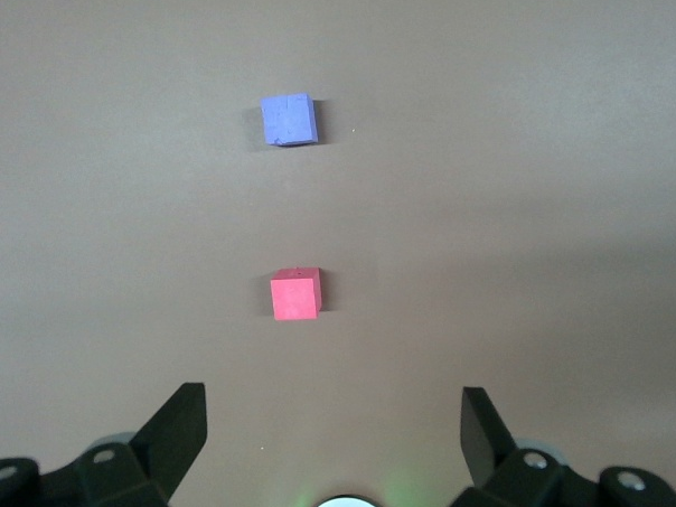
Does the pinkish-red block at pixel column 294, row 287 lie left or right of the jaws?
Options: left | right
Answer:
left
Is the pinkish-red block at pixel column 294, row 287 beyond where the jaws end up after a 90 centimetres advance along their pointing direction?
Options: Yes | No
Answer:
No
